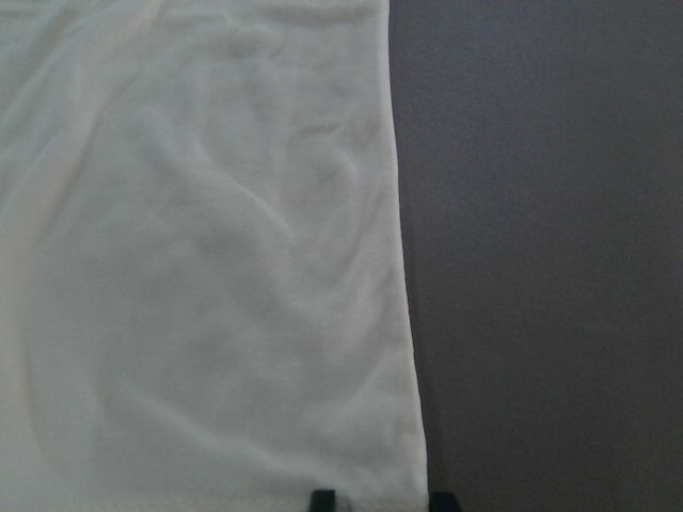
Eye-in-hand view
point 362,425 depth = 15.5 centimetres
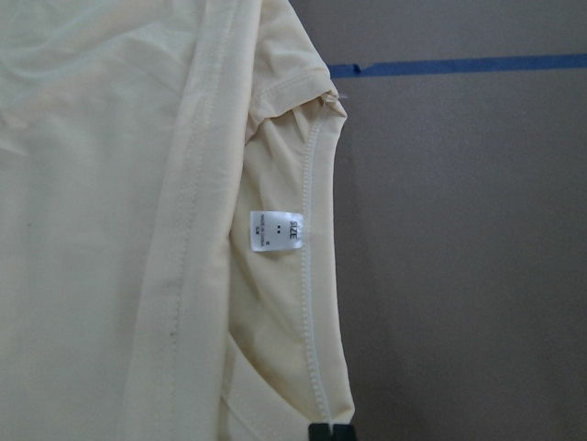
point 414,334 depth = 19.8 centimetres
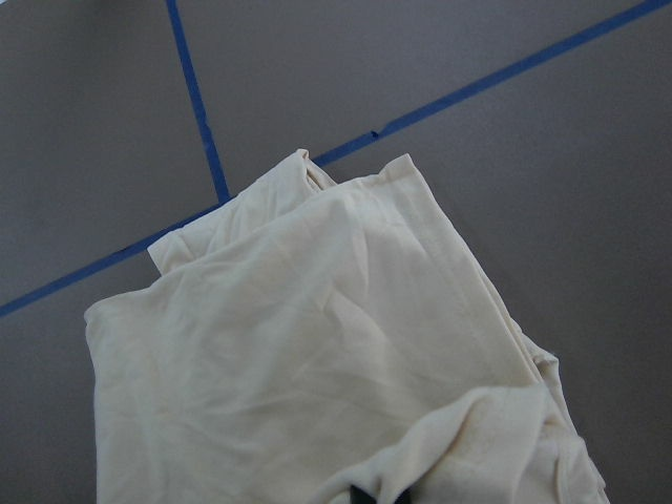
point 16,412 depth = 36.7 centimetres
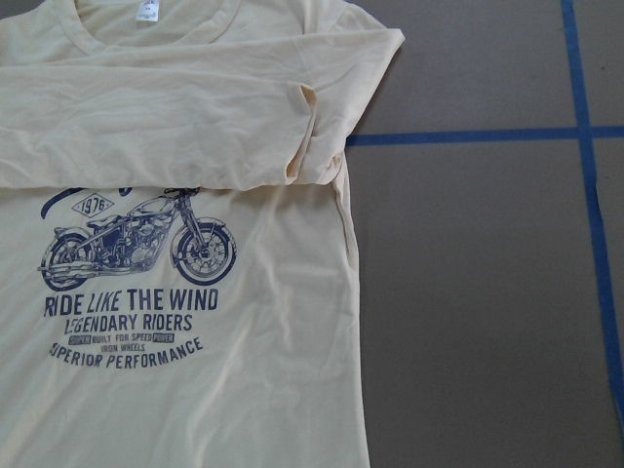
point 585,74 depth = 36.4 centimetres
